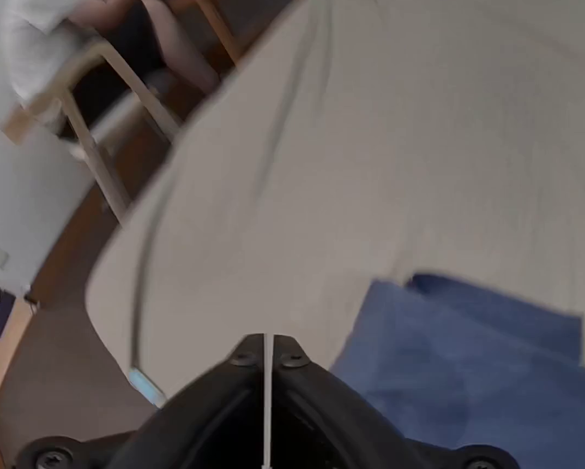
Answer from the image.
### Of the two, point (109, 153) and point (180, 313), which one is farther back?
point (109, 153)

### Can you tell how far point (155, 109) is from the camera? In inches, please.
33.3 inches

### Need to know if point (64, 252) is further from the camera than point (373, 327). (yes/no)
yes

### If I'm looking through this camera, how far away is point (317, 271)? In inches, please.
11.6 inches

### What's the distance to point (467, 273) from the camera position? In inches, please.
9.3 inches

